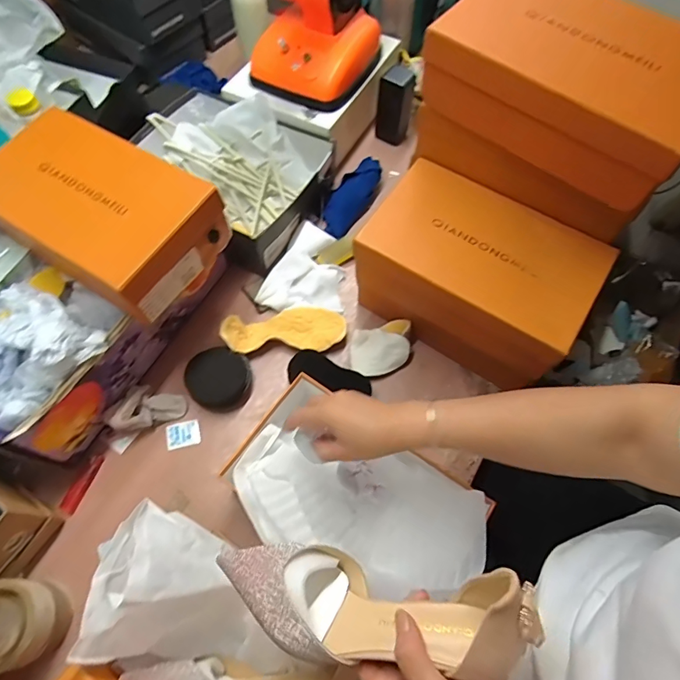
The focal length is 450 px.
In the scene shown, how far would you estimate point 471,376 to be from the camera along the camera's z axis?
700 millimetres

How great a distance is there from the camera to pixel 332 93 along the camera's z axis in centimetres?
77.8

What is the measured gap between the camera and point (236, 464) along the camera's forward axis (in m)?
0.549

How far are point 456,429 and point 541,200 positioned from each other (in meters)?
0.330

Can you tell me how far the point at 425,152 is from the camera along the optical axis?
0.633 meters

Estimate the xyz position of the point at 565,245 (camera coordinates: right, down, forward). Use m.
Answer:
(0.282, -0.119, 0.569)

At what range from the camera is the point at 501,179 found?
582mm

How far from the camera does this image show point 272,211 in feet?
2.650

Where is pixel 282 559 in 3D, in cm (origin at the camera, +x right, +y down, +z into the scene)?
(-5.0, 19.0, 39.3)

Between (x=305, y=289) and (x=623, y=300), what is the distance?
89.1 cm

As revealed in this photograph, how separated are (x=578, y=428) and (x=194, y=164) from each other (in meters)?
0.728

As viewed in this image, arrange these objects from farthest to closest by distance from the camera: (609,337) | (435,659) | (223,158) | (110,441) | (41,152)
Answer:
(609,337), (223,158), (110,441), (41,152), (435,659)

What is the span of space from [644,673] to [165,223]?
0.565 m

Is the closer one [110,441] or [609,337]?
[110,441]

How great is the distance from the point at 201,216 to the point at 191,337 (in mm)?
244

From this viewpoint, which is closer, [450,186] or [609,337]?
[450,186]

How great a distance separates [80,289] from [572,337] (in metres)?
0.610

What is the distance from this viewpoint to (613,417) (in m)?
0.373

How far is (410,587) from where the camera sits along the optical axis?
0.488 m

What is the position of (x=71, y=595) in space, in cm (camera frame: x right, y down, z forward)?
(-32.7, 31.1, 55.2)

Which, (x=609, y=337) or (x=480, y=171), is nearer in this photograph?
(x=480, y=171)

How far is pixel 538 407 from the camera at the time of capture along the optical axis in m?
0.403

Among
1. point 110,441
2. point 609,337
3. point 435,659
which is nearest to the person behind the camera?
point 435,659
